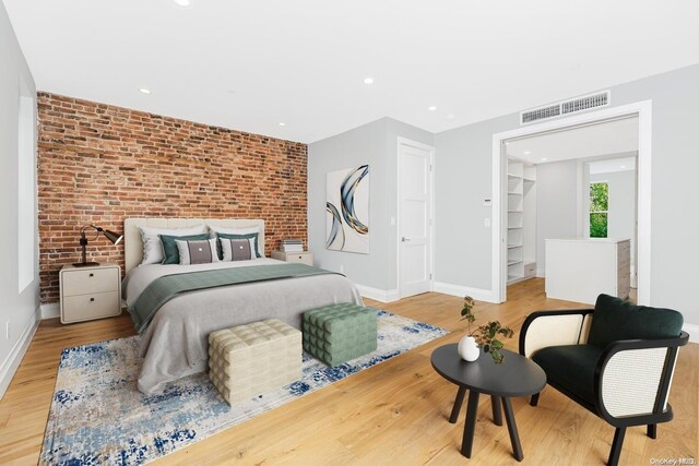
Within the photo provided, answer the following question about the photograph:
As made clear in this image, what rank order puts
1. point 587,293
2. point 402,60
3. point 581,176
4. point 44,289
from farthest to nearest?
point 581,176 → point 587,293 → point 44,289 → point 402,60

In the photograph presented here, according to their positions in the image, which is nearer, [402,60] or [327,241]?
[402,60]

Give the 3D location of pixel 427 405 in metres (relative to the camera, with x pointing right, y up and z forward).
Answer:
(0.48, -1.07, 1.99)

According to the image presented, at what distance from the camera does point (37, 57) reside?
2828mm

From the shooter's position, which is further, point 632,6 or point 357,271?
point 357,271

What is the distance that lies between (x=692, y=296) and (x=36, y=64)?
6482 mm

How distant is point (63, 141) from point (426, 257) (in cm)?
491

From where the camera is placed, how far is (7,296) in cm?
224

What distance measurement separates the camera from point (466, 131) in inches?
185

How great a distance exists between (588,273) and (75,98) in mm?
6886

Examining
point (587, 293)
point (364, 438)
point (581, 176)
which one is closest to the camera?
point (364, 438)

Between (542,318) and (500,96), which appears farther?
(500,96)

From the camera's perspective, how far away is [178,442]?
164 centimetres

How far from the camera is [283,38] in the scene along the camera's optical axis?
2525 mm

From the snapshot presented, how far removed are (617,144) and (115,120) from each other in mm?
7339

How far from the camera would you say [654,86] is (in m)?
3.17

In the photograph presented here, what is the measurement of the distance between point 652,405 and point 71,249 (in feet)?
17.2

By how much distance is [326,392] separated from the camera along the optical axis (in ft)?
7.02

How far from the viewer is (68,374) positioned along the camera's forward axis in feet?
7.68

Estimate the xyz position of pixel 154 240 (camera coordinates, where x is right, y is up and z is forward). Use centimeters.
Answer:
(-241, -9, 396)

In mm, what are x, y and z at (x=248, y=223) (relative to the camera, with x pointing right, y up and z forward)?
(-1602, 156, 5090)

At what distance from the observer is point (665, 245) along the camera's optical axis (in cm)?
314

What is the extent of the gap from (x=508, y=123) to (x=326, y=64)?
265cm
